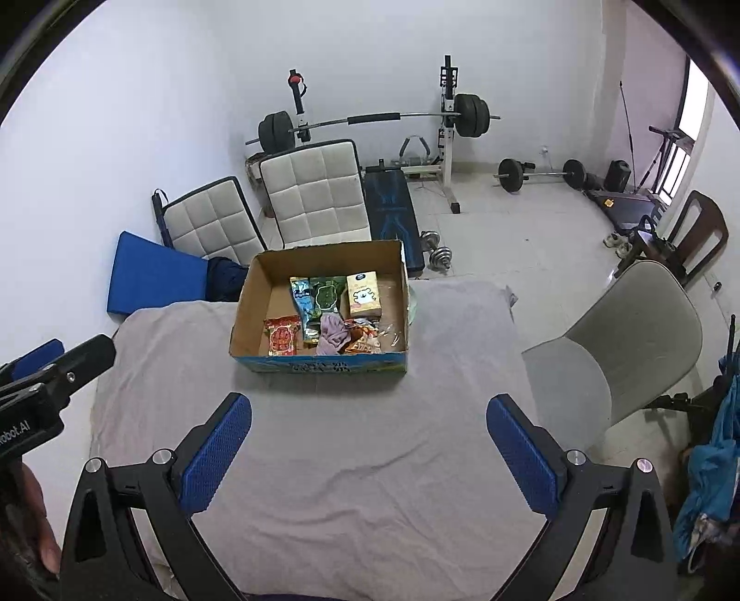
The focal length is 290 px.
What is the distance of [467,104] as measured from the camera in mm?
1294

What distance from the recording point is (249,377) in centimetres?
53.2

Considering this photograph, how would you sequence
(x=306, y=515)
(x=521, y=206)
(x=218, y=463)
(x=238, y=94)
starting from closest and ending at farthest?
(x=218, y=463), (x=306, y=515), (x=238, y=94), (x=521, y=206)

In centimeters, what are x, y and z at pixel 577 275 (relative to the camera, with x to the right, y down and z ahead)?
(127.3, -20.4, 144.7)

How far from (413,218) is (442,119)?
758 mm

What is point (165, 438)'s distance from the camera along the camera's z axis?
0.443 m

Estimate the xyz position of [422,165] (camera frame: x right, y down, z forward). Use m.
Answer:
(0.345, -1.087, 1.933)

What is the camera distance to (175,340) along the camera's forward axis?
23.26 inches

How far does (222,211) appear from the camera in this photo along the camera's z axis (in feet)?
3.040

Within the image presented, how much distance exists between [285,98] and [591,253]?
7.734 ft

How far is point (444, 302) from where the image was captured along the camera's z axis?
598 mm

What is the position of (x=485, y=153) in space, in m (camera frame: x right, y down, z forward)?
(0.881, -1.250, 1.913)

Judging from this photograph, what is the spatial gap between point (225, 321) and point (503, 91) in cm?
220.8

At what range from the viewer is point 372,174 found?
5.729 feet

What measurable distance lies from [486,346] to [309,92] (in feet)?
6.082

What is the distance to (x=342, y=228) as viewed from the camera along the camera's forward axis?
1.170m

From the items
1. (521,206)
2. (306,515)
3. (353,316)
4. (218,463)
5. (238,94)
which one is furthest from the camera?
(521,206)

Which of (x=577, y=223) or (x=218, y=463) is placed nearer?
(x=218, y=463)

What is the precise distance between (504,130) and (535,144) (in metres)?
0.343

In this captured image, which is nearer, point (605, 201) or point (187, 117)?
point (187, 117)

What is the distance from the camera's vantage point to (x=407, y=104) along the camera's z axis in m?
1.540

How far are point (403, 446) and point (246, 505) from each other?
31.6 centimetres
